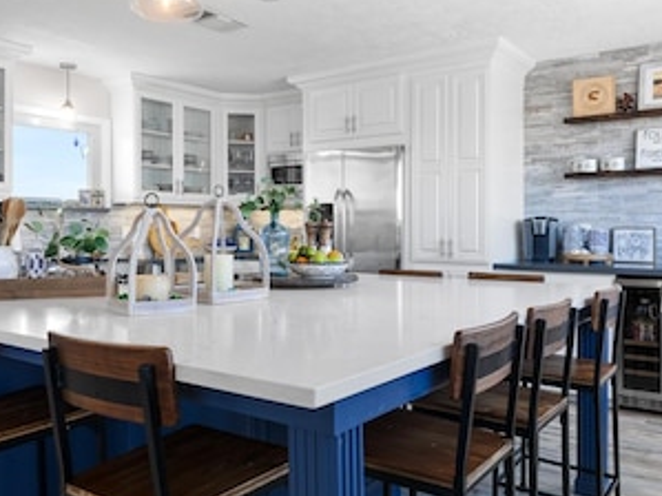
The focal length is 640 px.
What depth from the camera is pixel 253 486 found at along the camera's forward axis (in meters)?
1.36

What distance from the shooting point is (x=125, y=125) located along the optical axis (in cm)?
549

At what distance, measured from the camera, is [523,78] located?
4938 mm

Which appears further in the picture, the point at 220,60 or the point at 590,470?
the point at 220,60

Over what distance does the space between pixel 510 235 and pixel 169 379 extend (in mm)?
4014

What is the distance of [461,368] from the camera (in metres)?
1.30

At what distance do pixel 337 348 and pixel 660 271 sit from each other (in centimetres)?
318

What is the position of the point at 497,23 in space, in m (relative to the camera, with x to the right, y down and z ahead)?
(1.04, -1.40, 3.99)

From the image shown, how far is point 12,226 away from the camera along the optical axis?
2.23 metres

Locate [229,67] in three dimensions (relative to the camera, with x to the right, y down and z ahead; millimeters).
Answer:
(-812, -1447, 5183)

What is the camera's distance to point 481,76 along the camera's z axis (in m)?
4.45

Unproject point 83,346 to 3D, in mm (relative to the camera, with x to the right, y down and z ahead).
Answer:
(-469, 187, 1232)

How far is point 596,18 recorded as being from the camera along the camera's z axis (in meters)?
3.89

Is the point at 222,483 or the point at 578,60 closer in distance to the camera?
the point at 222,483

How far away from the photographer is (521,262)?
15.5ft

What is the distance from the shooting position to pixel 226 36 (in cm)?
434

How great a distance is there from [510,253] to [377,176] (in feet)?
3.81

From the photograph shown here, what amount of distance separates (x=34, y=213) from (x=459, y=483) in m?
4.59

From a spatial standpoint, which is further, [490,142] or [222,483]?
[490,142]

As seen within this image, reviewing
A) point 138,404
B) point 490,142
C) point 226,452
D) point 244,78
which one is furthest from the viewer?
point 244,78

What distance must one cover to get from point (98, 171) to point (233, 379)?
4954mm

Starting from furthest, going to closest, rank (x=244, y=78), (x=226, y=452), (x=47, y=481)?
(x=244, y=78)
(x=47, y=481)
(x=226, y=452)

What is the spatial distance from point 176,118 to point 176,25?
174 cm
